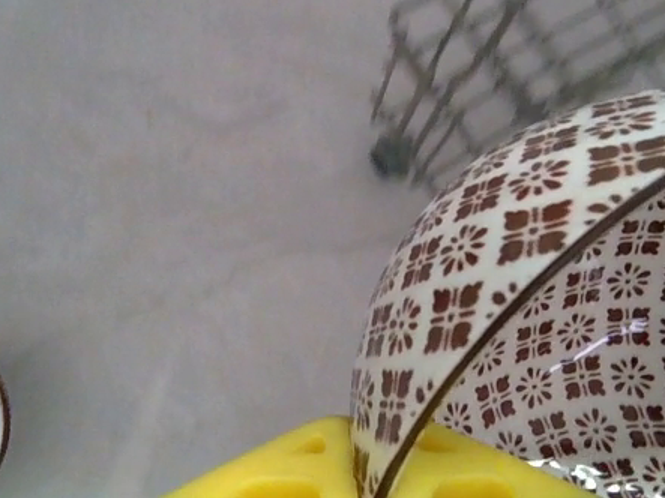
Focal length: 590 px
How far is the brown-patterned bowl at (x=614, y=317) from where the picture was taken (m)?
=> 0.139 m.
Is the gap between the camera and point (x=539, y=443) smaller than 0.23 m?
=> Yes.
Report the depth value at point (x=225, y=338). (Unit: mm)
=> 421 mm.
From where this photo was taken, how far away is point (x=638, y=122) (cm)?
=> 6.9 cm.
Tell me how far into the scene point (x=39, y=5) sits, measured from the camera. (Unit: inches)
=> 18.2 in.
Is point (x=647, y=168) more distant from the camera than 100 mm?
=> No.
